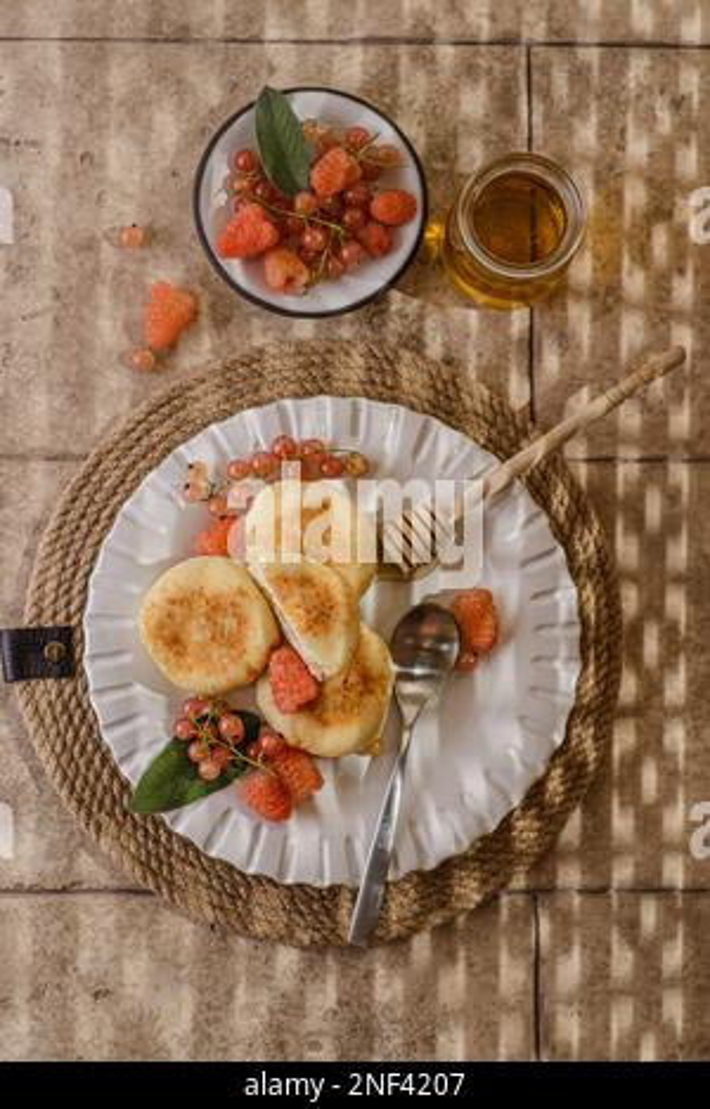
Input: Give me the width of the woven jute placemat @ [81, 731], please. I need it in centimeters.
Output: Best guess: 29.4 cm.
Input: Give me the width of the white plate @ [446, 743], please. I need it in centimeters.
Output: Best guess: 23.8 cm.
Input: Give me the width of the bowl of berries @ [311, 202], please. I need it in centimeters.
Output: Best guess: 11.4 cm.
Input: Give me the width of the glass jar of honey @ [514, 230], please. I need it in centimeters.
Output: Best guess: 6.4 cm.
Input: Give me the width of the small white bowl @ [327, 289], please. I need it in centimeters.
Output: Best guess: 11.5 cm.
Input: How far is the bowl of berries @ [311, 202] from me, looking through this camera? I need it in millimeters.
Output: It's roughly 969 mm from the lens.
